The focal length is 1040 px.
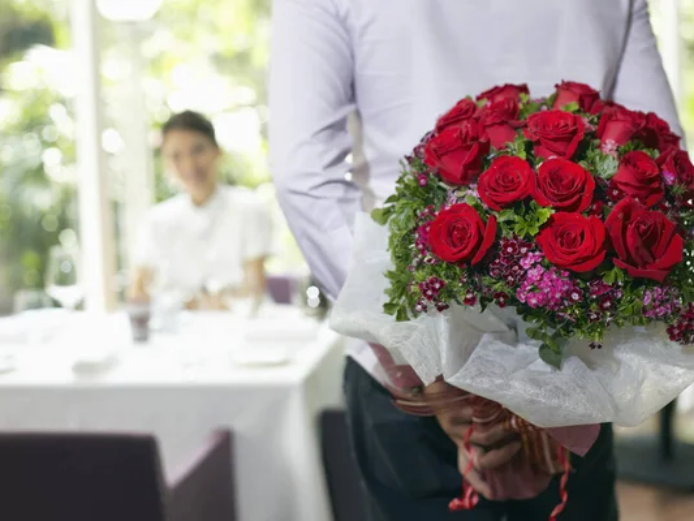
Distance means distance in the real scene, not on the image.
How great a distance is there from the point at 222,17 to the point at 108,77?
1081mm

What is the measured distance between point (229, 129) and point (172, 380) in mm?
4192

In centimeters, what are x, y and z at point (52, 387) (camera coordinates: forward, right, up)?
(268, -76, -33)

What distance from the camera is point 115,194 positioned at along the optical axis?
249 inches

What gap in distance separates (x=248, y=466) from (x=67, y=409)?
0.50m

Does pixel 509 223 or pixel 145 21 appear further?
pixel 145 21

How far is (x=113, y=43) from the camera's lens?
20.1 feet

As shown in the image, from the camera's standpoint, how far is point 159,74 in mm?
6645

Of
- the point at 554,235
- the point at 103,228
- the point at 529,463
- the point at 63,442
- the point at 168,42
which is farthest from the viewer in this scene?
the point at 168,42

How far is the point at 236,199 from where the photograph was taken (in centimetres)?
497

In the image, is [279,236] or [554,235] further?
[279,236]

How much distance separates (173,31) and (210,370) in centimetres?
449

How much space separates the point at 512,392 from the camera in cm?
119

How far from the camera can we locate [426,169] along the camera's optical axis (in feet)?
4.08

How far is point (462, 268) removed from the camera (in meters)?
1.15

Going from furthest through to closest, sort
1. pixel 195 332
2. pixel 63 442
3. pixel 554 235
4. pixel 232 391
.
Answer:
pixel 195 332 → pixel 232 391 → pixel 63 442 → pixel 554 235

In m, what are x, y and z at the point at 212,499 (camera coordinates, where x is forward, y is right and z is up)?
(2.47, -0.32, -0.57)

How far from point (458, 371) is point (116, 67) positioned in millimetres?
5321

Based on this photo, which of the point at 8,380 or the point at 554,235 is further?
the point at 8,380

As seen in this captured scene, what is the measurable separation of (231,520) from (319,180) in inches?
56.9

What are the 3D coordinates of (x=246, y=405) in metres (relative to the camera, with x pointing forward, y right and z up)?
(2.59, -0.25, -0.36)

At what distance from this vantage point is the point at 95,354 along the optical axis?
9.38ft

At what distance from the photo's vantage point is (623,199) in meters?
1.13
